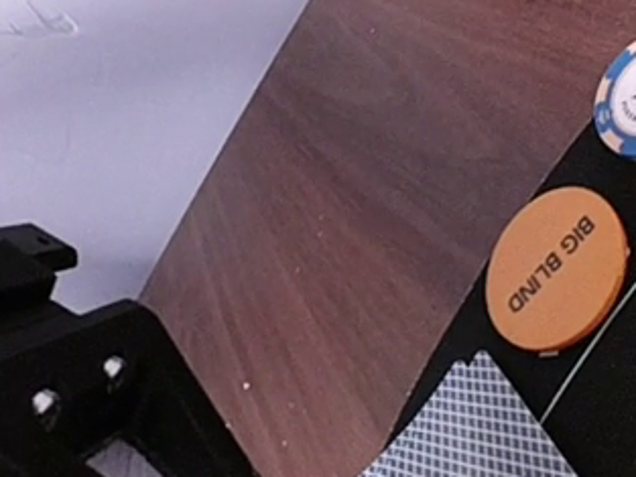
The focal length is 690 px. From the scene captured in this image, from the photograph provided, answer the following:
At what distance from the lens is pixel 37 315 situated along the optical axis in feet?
0.382

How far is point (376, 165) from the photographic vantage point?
297mm

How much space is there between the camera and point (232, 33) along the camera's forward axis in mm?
485

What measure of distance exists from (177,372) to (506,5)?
0.674 ft

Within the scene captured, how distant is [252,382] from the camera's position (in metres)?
0.314

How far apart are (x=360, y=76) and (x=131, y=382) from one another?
0.823 feet

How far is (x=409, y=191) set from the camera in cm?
27.1

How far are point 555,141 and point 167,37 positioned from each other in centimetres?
34.2

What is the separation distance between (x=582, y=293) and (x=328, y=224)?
0.154 meters

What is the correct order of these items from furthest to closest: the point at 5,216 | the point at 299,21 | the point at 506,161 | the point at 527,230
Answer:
the point at 5,216 → the point at 299,21 → the point at 506,161 → the point at 527,230

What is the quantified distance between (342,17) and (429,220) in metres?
0.183

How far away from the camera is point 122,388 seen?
0.394 feet

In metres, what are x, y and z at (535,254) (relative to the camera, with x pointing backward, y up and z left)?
(-0.194, -0.005, -0.063)

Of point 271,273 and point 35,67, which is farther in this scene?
point 35,67

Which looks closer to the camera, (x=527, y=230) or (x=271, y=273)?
(x=527, y=230)

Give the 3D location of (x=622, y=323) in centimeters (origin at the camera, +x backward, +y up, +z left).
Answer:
(-16.6, -2.2, -7.9)

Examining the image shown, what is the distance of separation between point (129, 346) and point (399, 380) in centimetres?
12.9

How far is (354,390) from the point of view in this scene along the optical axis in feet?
0.821

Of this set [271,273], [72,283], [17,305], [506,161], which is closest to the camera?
[17,305]

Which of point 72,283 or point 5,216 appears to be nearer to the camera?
point 5,216

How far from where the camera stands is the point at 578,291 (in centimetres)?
17.7

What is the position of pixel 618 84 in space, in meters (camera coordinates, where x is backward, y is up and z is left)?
(-0.181, 0.044, -0.086)

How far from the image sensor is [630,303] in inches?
6.51
